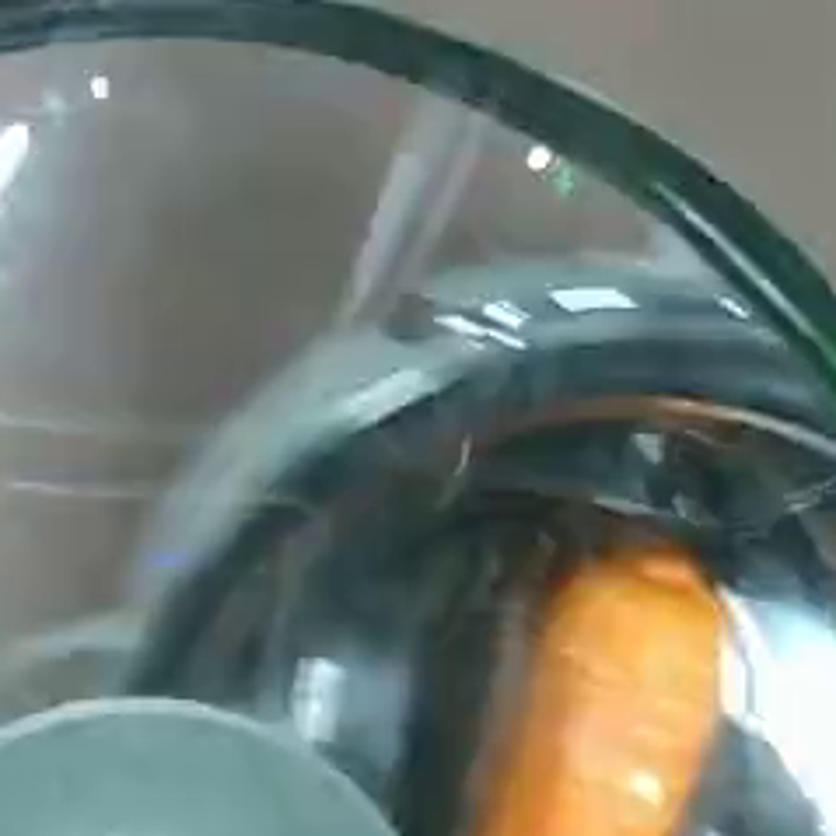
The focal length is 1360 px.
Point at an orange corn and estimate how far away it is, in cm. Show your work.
Location: (585, 795)
Endpoints: (509, 755), (681, 814)
Span in pixels = √((681 - 509)² + (814 - 755)²) = 182 px
Actual span ≈ 3.2 cm
Distance = focal length × actual span / span in pixels = 1360 × 3.2 / 182 = 23.9 cm
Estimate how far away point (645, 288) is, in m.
0.201
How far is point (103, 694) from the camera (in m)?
0.255
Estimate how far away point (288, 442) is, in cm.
23.2
